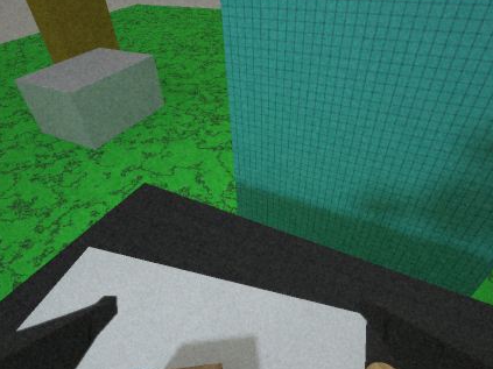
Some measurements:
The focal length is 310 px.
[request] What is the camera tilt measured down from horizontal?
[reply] ~38°
